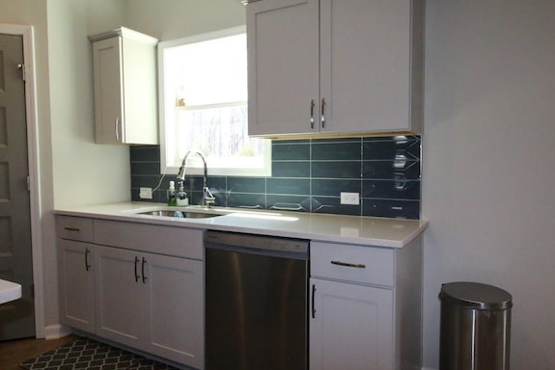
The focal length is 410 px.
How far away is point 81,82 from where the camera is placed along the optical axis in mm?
3183

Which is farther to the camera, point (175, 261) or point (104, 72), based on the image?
point (104, 72)

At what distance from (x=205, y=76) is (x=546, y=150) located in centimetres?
235

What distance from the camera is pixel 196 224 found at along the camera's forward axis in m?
2.30

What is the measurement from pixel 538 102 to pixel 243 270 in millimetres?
1703

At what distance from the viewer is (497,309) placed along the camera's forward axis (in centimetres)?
183

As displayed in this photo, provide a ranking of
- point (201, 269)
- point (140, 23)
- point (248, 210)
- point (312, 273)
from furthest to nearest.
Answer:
point (140, 23) > point (248, 210) > point (201, 269) > point (312, 273)

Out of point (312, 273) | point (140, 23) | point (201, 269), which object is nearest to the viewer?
point (312, 273)

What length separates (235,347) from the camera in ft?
7.18

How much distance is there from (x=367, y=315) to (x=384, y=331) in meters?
0.10

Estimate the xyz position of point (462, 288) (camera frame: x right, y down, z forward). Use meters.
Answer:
(0.92, 0.52, 2.01)

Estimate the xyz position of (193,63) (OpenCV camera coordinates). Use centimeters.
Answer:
(-67, -97, 326)

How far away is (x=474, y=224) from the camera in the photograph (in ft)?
7.16

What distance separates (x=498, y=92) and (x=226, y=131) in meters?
1.84

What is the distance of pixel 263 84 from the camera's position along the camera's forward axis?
238 cm

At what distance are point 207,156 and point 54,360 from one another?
5.65ft

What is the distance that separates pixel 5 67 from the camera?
2.85m

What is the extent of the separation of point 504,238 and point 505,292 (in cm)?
30

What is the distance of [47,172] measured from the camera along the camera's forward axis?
296 cm

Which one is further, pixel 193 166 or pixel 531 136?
pixel 193 166

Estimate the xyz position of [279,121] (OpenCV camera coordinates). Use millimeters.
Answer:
(11, -361, 2336)

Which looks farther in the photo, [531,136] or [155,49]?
[155,49]

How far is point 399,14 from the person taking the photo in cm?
201
